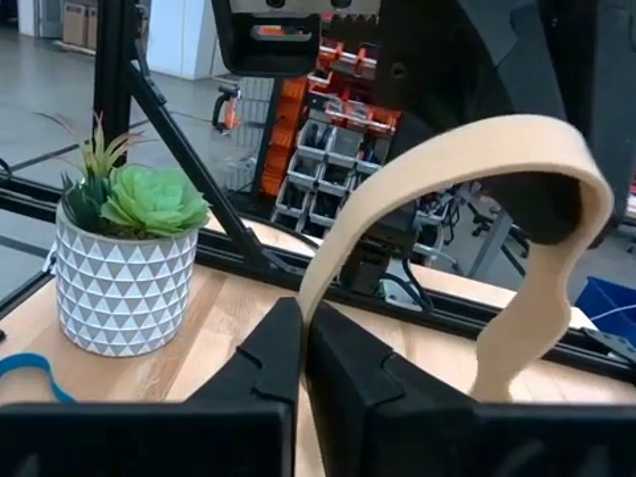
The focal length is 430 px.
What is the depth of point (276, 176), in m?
2.511
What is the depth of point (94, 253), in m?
0.353
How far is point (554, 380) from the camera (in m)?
0.508
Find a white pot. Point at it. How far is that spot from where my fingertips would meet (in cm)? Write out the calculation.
Where the fingertips would meet: pixel (298, 314), depth ≈ 10.9 cm
White pot: pixel (123, 277), depth ≈ 36.2 cm
Forward = object depth - fingertip depth = 36.2 - 10.9 = 25.3 cm
Right of the fingertips ≈ -12.2 cm
Down from the fingertips ≈ 1.2 cm
Total distance = √(forward² + right² + down²) = √(25.3² + (-12.2)² + 1.2²) = 28.1 cm
